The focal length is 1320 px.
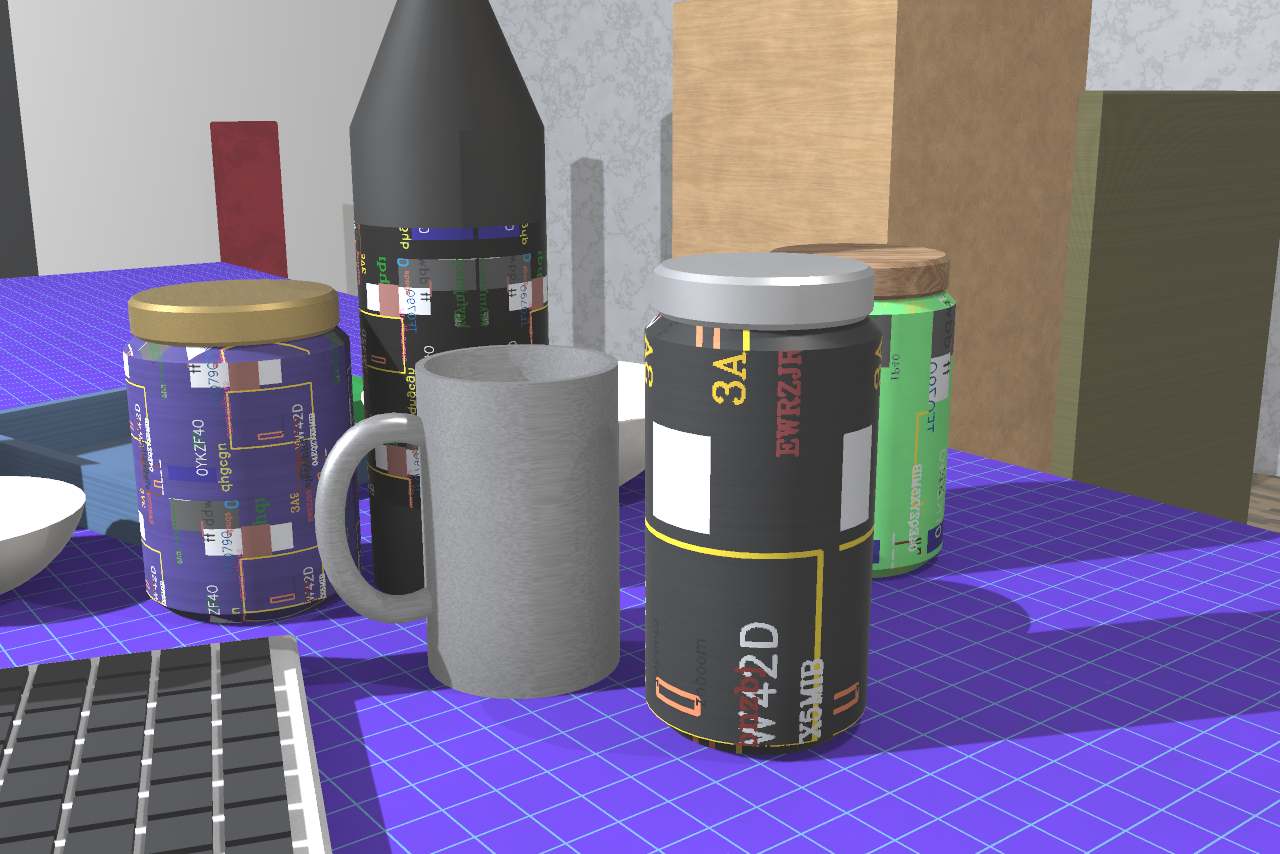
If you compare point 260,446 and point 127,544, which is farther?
point 127,544

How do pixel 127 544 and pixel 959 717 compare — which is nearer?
pixel 959 717

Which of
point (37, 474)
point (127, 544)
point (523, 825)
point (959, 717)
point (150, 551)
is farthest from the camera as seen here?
point (37, 474)

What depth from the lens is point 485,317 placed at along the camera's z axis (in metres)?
0.50

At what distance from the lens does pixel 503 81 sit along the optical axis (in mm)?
496

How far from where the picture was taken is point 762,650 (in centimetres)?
39.2

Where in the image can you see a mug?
[501, 518]

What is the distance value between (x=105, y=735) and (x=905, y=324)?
32.5cm

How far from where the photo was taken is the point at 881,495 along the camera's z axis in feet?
1.77

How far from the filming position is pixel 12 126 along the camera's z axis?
5.453 feet

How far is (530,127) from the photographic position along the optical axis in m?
0.50

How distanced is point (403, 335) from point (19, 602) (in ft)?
0.64

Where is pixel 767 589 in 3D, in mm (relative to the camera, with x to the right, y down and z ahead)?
(37, 48, 387)

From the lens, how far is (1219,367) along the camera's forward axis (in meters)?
2.06

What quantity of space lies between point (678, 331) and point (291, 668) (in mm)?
174

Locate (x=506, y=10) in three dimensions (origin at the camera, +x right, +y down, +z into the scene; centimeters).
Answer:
(-42.4, -132.1, 417.4)

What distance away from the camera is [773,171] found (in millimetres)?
2207

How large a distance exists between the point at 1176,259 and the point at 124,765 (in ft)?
6.07
